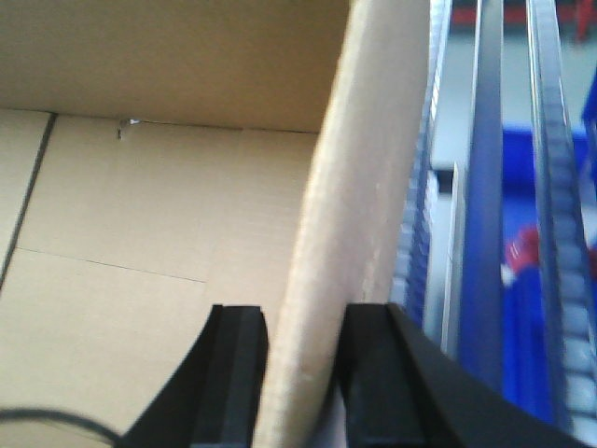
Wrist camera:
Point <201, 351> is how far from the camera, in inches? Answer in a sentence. The range from the camera to point <201, 351> is 4 in.
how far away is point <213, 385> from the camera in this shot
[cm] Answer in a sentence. The depth of point <213, 385> is 8 cm.
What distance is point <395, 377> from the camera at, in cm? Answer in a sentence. In this image, the depth of point <395, 377> is roughly 9 cm.
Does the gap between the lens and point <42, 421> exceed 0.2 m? Yep
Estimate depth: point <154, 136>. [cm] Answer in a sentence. The camera is separated from point <154, 136> by 38 cm.
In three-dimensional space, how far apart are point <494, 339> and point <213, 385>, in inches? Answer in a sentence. From point <494, 339> to point <213, 385> it is 16 in.
